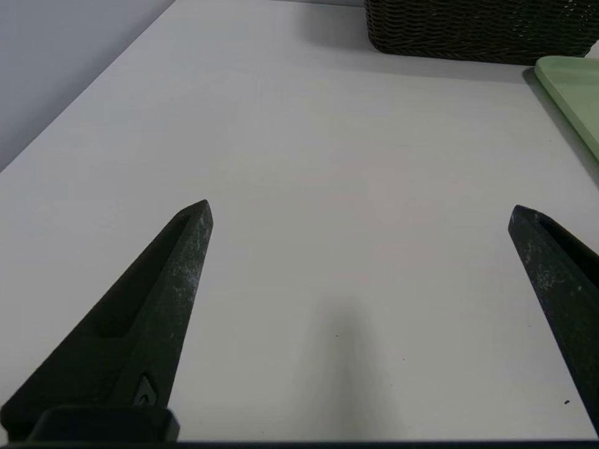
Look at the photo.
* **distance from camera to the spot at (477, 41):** 16 in
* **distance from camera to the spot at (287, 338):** 8 in
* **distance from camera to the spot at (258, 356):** 7 in
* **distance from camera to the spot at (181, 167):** 11 in
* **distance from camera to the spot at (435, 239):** 9 in
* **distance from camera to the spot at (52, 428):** 2 in
